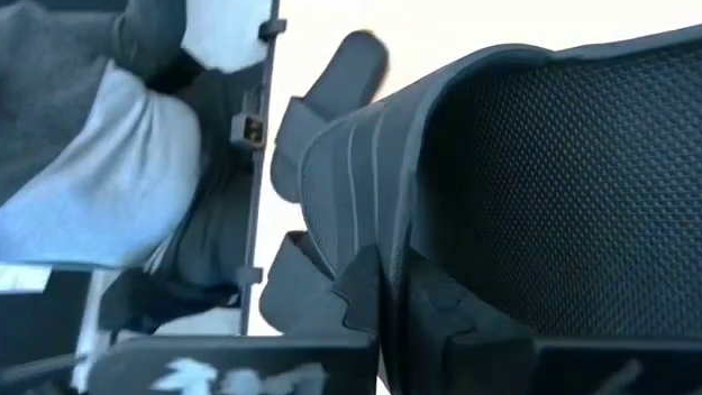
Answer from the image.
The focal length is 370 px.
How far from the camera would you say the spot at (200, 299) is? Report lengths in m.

Depth: 0.898 meters.

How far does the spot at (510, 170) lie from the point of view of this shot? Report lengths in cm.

Around 13.2 centimeters.

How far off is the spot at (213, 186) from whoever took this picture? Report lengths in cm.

About 88.1 centimeters from the camera.

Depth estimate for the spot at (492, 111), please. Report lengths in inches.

The camera is 5.1 inches from the spot at (492, 111).

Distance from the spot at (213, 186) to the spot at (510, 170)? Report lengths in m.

Roughly 0.846 meters in a straight line.

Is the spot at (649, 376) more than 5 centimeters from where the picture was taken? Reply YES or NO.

NO

